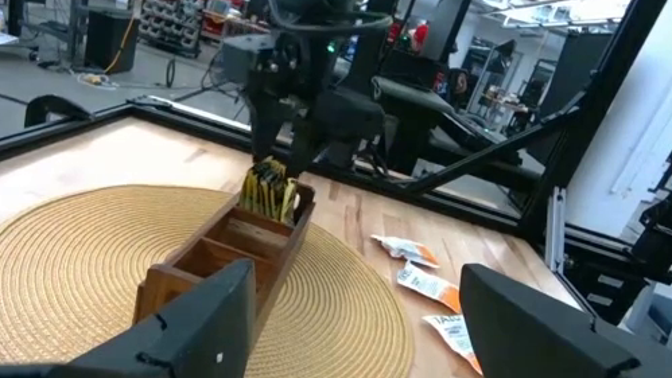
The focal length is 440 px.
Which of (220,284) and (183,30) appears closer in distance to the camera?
(220,284)

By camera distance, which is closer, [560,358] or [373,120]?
[560,358]

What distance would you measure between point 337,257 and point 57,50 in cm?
454.9

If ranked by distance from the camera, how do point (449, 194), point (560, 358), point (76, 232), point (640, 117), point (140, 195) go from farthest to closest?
point (640, 117) > point (449, 194) > point (140, 195) > point (76, 232) > point (560, 358)

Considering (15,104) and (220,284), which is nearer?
(220,284)

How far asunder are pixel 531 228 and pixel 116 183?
2.332ft

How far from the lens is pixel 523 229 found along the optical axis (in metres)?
0.832

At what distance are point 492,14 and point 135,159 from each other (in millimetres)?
4246

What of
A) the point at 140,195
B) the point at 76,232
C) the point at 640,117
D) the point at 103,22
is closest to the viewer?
the point at 76,232

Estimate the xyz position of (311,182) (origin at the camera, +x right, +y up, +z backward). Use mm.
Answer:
(-41, 11, -732)

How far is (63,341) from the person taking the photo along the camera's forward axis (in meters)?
0.279

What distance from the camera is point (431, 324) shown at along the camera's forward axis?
44.4 cm

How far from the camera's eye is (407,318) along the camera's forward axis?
17.42 inches

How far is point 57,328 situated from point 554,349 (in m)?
0.318

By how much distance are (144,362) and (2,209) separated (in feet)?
1.423

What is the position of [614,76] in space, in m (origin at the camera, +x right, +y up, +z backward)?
(0.457, 0.185, -0.729)

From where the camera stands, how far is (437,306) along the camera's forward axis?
1.594 ft

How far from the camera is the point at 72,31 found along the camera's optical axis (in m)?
3.714

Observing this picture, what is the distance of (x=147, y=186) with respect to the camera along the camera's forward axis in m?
0.517

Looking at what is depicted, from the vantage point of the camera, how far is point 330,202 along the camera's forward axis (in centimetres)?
67.2

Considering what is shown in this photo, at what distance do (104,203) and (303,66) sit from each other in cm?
25.4

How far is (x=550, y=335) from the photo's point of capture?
72 mm

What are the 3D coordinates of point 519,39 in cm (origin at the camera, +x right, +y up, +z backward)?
(167.0, 136.2, -405.9)
